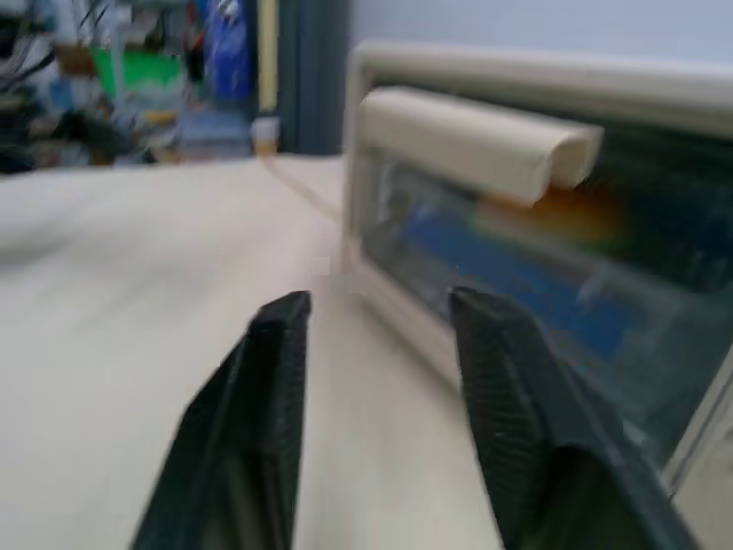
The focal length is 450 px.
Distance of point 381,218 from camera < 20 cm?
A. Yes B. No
B. No
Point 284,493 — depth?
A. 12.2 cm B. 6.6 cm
B. 6.6 cm
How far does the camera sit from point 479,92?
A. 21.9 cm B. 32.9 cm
A. 21.9 cm
